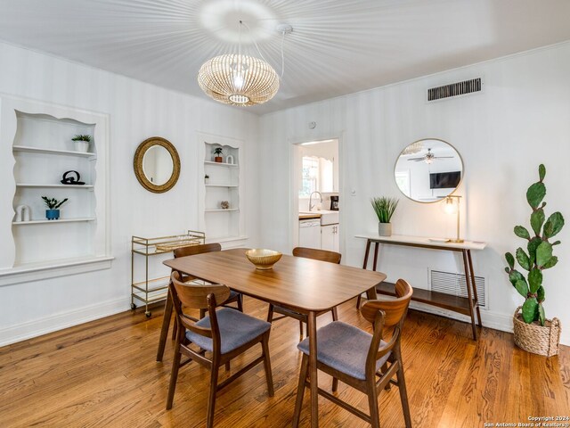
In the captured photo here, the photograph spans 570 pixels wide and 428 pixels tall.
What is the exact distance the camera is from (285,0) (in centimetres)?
194

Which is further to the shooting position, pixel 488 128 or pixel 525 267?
pixel 488 128

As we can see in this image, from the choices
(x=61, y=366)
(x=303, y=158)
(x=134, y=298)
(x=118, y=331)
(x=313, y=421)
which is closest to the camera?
(x=313, y=421)

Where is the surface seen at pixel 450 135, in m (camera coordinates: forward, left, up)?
(3.06, -1.70, 0.81)

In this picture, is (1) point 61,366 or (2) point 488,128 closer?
(1) point 61,366

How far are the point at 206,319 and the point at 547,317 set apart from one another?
115 inches

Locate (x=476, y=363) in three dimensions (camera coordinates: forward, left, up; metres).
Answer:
(2.25, -1.45, -1.13)

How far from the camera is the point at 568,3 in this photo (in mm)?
1976

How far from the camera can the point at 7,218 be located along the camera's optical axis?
8.29 feet

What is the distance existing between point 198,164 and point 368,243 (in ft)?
7.75

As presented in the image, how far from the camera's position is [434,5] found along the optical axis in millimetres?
2004

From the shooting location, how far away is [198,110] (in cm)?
389

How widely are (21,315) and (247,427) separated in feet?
7.77

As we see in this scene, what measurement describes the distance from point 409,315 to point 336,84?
106 inches

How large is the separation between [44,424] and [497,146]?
396 cm

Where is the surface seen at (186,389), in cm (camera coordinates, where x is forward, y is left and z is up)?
(195, 65, -115)

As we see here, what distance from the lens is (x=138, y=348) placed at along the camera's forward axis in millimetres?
2480

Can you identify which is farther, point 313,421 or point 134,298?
point 134,298

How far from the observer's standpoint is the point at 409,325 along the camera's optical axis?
2.96 m

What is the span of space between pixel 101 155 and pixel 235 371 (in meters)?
2.49

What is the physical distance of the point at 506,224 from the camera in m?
2.77

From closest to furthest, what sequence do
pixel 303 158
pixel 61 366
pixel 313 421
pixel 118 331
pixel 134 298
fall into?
pixel 313 421
pixel 61 366
pixel 118 331
pixel 134 298
pixel 303 158

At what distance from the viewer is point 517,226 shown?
2.43 meters
